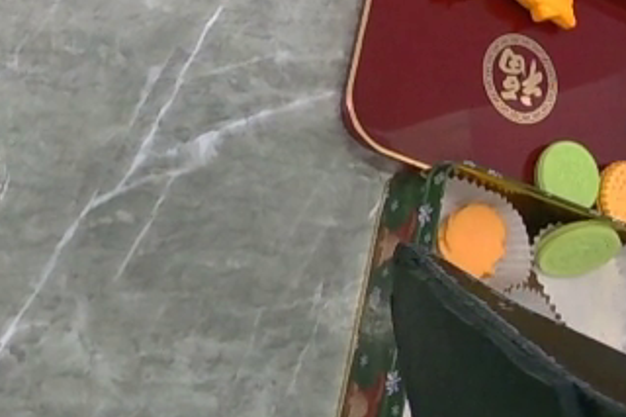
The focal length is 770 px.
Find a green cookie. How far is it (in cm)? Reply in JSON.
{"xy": [580, 249], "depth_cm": 42.0}
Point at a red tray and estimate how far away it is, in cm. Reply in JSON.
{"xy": [429, 132], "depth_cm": 43.2}
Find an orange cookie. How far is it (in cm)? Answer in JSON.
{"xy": [472, 239], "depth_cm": 40.9}
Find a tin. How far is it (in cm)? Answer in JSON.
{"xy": [366, 406], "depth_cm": 36.8}
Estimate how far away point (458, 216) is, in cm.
40.8
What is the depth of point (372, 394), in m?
0.367
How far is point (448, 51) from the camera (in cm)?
44.6
